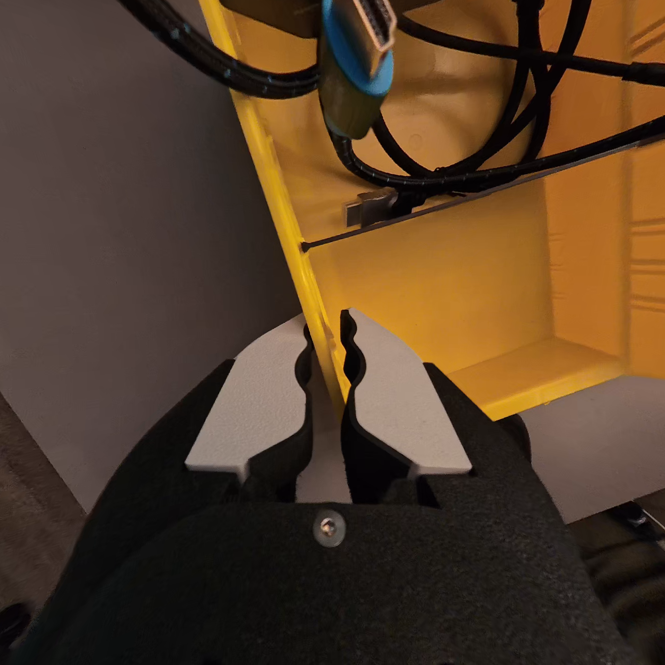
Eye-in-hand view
Q: More than 60 millimetres between the camera and the thin black divider seen at <443, 206>? (Y/N)
A: Y
Q: Which sits closer to the camera, the surface at <391, 420> or the surface at <657, 145>, in this frame?
A: the surface at <391, 420>
Q: Out of the surface at <235, 423> and the yellow plastic bin seen at <450, 287>, which one is the farther away?
A: the yellow plastic bin seen at <450, 287>
